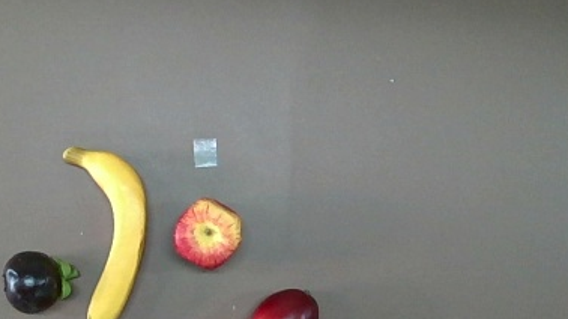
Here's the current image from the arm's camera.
Is the apple less broad than 5.8 inches? Format: JSON Answer: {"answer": true}
Which direction, right or left, would a robot push the banana to get it to the apple? Format: JSON Answer: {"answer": "right"}
